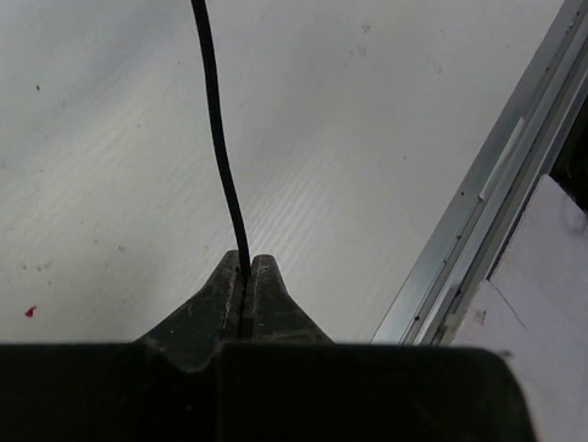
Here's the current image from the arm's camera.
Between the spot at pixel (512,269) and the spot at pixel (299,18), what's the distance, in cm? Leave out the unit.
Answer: 20.2
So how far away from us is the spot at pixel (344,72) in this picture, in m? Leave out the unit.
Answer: 0.277
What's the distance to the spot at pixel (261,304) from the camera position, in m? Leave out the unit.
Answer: 0.100
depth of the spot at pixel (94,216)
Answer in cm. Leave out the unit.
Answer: 21.5
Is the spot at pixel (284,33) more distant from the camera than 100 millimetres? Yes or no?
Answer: yes
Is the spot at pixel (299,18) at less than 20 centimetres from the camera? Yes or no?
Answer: no
